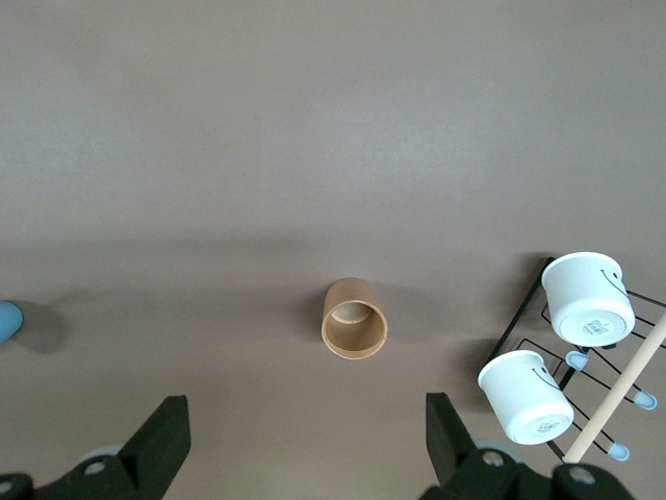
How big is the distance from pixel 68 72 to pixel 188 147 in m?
0.20

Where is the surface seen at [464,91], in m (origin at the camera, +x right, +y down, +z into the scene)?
(0.186, -0.230, 0.575)

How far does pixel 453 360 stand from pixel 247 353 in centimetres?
33.1

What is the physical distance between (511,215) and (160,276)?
54.5cm

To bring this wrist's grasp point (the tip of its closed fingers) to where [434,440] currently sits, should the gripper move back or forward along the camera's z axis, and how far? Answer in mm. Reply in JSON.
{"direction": "back", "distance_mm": 26}

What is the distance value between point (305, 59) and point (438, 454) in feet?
1.82

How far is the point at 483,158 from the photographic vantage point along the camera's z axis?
1.945ft

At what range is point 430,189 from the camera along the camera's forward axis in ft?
1.97

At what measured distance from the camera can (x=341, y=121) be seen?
0.58m

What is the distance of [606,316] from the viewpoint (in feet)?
1.53

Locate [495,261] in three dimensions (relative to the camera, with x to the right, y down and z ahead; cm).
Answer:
(24.8, 1.6, 62.0)

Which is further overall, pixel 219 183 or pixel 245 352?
pixel 245 352

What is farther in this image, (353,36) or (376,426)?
(376,426)

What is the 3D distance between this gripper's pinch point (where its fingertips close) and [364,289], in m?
0.41

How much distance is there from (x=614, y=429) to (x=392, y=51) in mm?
701

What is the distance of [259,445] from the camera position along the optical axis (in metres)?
0.67

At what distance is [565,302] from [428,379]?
25.5 cm

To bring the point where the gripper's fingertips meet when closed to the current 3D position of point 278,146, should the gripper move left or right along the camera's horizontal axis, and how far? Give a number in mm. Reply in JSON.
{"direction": "left", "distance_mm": 72}

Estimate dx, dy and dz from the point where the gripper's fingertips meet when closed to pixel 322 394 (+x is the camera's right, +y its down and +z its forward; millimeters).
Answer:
(-11, 172, 491)

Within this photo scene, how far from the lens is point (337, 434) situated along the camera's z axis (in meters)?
0.67

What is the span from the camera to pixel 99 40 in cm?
56.2

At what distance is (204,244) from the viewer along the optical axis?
61.3cm

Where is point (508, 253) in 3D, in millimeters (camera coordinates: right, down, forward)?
(266, 3, 618)

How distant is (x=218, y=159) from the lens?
23.28 inches

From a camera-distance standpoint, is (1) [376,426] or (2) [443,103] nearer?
(2) [443,103]
